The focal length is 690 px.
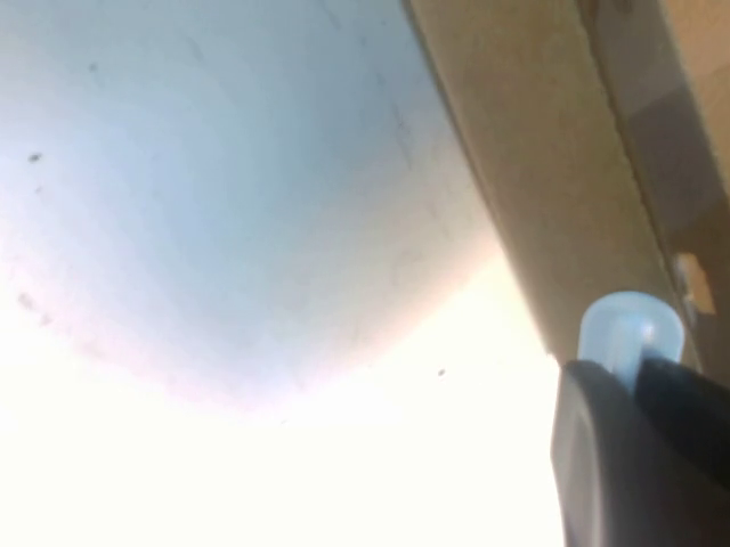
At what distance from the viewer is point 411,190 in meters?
0.335

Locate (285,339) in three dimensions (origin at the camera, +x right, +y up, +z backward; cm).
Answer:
(-2.8, -2.3, -27.8)

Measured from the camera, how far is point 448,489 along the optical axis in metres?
0.333

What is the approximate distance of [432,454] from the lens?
1.077 feet

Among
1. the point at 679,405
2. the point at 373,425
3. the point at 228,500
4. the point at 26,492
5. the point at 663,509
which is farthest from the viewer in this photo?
the point at 373,425

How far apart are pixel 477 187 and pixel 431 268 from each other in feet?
0.196

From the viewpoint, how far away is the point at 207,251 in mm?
259

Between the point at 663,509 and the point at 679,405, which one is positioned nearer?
the point at 663,509

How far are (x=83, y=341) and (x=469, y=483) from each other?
0.203 metres

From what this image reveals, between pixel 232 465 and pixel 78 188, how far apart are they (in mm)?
113

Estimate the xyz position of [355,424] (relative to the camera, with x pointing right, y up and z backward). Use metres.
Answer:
(0.000, -0.062, -0.298)

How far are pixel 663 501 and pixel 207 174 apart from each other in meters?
0.219

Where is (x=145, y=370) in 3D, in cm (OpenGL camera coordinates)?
(-7.2, -3.1, -23.9)

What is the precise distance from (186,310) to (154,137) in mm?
64

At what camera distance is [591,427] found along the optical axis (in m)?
0.104

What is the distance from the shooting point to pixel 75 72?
0.233 metres

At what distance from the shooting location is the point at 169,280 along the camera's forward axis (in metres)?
0.248

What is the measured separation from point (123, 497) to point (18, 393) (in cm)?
4.9

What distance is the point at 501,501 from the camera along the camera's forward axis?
0.358 m

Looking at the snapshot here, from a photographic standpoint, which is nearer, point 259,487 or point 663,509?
point 663,509

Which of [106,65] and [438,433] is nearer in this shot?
[106,65]

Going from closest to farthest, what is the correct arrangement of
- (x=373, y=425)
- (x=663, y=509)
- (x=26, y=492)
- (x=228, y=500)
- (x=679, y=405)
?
(x=663, y=509) → (x=679, y=405) → (x=26, y=492) → (x=228, y=500) → (x=373, y=425)

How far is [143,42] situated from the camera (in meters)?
0.250
